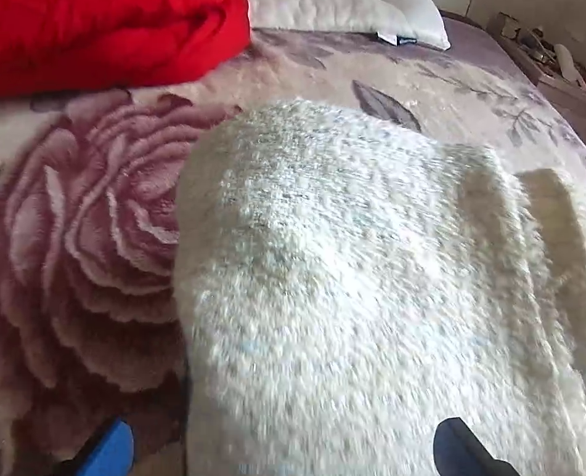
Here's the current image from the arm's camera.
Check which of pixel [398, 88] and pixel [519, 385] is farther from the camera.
Pixel [398, 88]
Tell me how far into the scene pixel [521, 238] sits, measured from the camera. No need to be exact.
Approximately 7 inches
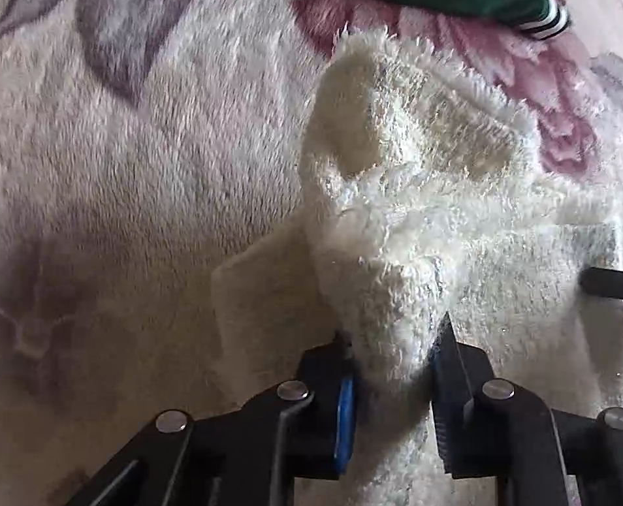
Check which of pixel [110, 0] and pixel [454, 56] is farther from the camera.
Pixel [454, 56]
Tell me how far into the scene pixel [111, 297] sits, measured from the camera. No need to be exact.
Approximately 9 inches
